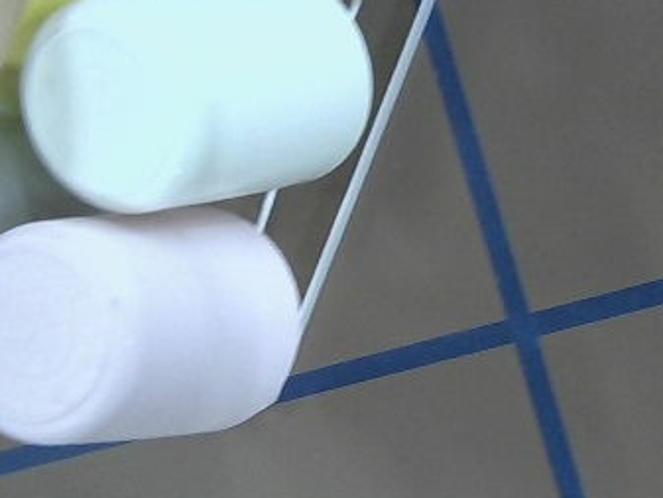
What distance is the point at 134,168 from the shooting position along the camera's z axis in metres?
0.244

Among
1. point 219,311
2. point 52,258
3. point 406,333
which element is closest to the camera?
point 52,258

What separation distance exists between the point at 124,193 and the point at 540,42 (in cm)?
19.9

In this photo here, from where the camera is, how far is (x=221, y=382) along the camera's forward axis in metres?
0.272

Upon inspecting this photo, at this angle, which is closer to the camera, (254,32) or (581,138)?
(254,32)

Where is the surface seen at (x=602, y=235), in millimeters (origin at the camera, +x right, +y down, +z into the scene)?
(110, -5, 363)

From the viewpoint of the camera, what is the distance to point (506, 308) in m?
0.372

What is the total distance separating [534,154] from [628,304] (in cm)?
7.2

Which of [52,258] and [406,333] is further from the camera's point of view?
[406,333]

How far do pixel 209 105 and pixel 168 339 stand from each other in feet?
0.204

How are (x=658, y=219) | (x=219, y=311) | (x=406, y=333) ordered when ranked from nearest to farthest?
(x=219, y=311) < (x=658, y=219) < (x=406, y=333)

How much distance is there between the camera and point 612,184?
363mm

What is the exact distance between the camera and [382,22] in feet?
1.262

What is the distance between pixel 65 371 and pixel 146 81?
0.248 ft

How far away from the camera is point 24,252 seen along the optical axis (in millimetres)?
243

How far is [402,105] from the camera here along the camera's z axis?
383 mm

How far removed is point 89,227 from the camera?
0.813 feet

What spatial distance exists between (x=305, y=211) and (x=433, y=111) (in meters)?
0.069

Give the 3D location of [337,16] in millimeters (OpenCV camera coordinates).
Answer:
(2, -73, 286)

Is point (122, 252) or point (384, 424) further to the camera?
point (384, 424)

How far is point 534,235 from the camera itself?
37.0cm

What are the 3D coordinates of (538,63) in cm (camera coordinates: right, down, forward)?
(8.5, -7.7, 37.0)

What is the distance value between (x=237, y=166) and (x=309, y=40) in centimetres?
4.6
